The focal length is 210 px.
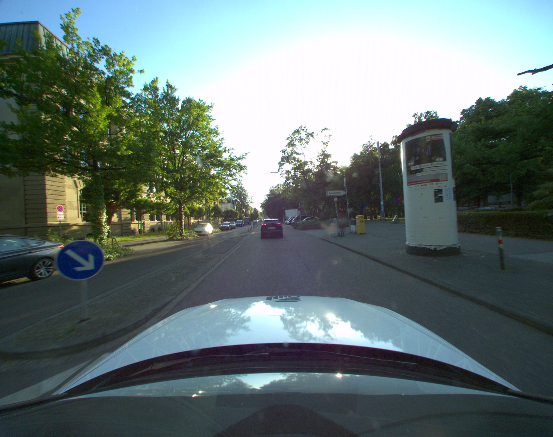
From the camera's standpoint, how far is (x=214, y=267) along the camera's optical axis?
22.2ft

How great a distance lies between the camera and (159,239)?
65.4 feet

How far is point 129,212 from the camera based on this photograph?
28.7m

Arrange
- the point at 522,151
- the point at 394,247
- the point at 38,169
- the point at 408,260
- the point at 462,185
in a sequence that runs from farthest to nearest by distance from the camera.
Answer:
the point at 462,185
the point at 522,151
the point at 38,169
the point at 394,247
the point at 408,260

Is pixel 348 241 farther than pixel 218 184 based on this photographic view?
No

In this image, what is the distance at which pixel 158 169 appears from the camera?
12107 mm

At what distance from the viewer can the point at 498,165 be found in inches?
629

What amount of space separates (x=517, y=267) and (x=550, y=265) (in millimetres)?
627

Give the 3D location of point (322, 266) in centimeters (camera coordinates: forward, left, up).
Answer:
(636, -128, -149)

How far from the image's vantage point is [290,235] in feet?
60.3

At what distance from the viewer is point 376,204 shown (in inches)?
1361

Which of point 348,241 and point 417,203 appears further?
point 348,241

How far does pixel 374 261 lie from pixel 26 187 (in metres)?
27.9

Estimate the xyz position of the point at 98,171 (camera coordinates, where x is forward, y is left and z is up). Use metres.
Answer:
(10.78, 9.49, 2.34)

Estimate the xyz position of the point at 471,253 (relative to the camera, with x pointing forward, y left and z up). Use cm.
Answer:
(628, -581, -107)

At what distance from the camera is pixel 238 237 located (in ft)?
58.7

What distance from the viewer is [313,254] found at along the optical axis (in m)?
8.69

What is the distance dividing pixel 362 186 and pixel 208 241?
26687 mm

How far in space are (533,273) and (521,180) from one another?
128 ft

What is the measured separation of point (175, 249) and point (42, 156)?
22.4ft

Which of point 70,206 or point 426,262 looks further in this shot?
point 70,206

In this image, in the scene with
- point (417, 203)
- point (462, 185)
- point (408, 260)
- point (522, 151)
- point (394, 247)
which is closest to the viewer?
point (408, 260)

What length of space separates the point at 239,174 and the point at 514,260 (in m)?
24.9
